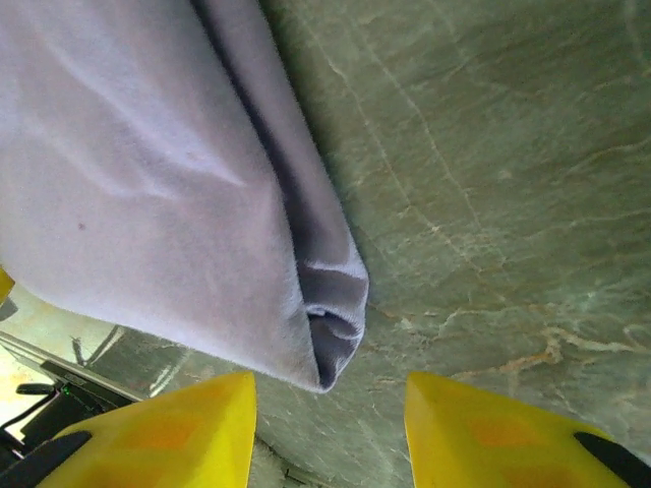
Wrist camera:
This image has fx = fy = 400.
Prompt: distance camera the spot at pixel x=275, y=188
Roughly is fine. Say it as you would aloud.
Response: eight centimetres

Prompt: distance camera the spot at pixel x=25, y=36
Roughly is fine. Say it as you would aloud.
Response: nine centimetres

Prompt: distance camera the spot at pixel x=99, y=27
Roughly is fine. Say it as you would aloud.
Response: eight centimetres

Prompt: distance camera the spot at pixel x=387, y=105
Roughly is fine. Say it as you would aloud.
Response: seven centimetres

